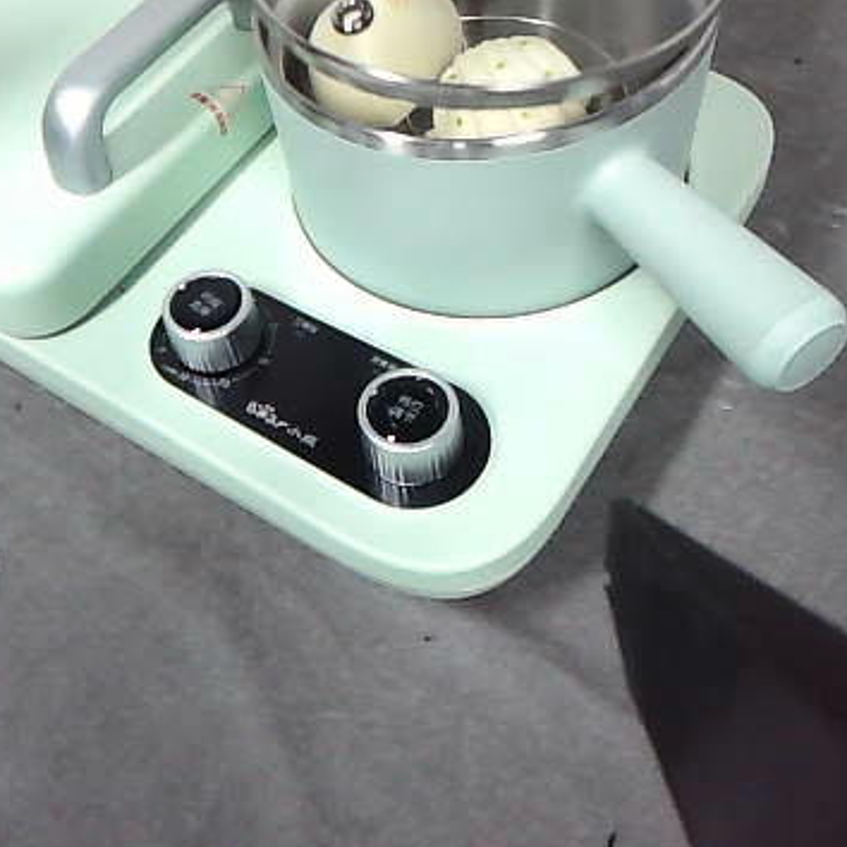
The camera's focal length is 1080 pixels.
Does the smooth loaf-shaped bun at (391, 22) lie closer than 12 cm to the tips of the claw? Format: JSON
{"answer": false}

